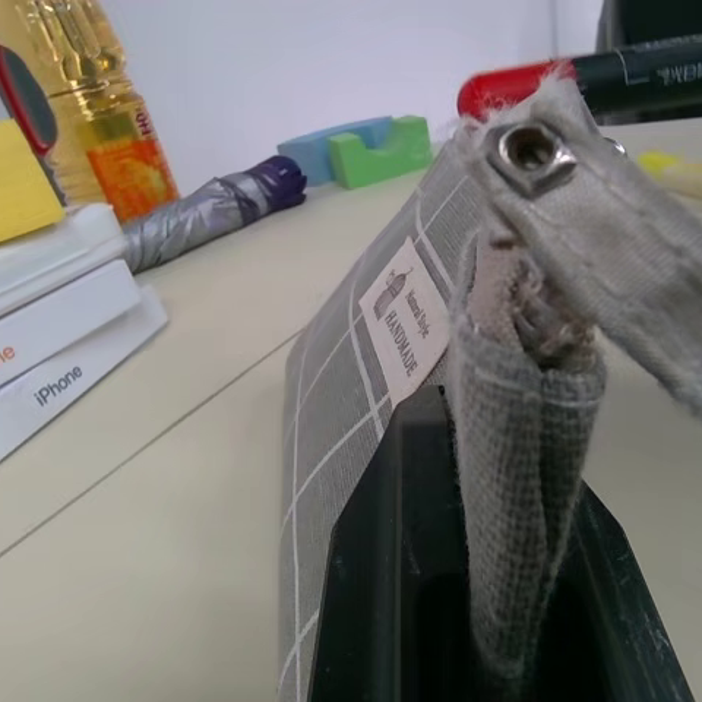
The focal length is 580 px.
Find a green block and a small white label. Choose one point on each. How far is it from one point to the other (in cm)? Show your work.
Green block: pixel (360, 167), depth ≈ 62.3 cm
Small white label: pixel (405, 313), depth ≈ 13.9 cm
Offset across the image ≈ 19.6 cm
Depth offset = 62.3 − 13.9 = 48.4 cm
Total distance = √(offset across the image² + depth offset²) = √(19.6² + 48.4²) = 52.2 cm
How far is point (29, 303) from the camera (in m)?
0.304
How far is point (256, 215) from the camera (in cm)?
57.3
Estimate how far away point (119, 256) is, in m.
0.345
